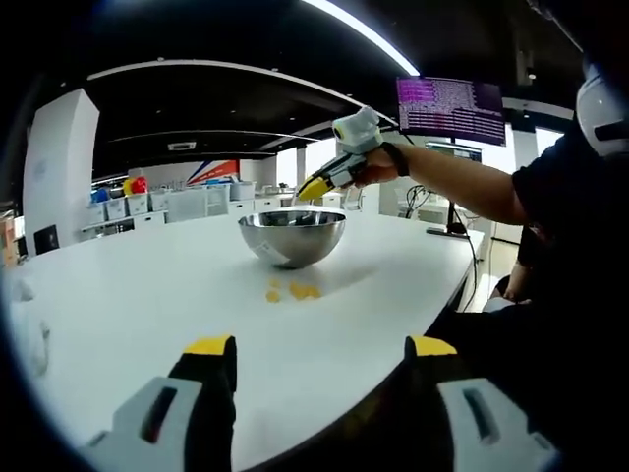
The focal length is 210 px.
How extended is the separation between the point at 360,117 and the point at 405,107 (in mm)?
846

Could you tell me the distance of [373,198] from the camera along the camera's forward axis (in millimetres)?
4872

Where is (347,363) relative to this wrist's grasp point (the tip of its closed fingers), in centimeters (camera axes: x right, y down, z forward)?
(2.5, 5.9, 3.7)

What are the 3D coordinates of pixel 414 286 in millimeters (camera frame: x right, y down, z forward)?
(146, 74, 300)

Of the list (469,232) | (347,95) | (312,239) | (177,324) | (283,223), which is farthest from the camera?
(347,95)

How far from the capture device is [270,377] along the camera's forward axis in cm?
14.3

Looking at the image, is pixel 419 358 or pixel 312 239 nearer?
pixel 419 358

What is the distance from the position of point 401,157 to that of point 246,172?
22.069ft

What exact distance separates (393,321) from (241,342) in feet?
0.558

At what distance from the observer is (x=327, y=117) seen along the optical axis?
14.601 ft

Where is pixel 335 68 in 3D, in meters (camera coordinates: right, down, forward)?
(0.212, -2.695, 2.437)

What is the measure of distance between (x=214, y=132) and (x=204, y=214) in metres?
4.653

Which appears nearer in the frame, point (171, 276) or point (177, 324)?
point (177, 324)

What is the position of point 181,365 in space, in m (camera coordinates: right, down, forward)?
(-0.064, 0.057, 0.065)

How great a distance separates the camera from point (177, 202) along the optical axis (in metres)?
1.233

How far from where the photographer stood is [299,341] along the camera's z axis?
191mm

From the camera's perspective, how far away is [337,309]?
25.0cm

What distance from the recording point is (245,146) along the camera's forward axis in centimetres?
582.5

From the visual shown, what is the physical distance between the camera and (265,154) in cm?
595.4

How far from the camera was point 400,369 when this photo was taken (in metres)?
0.157

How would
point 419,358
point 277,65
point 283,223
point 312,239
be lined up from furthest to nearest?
point 277,65, point 283,223, point 312,239, point 419,358

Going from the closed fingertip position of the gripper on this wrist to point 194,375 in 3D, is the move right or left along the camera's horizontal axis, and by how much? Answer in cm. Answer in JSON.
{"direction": "left", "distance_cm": 5.2}

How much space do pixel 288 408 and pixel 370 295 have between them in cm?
19.7

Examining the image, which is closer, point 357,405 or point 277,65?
point 357,405

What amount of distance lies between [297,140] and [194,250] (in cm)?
584.5

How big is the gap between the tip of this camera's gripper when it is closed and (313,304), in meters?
0.141

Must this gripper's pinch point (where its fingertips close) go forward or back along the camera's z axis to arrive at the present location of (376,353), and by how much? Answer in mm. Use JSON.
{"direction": "forward", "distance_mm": 47}
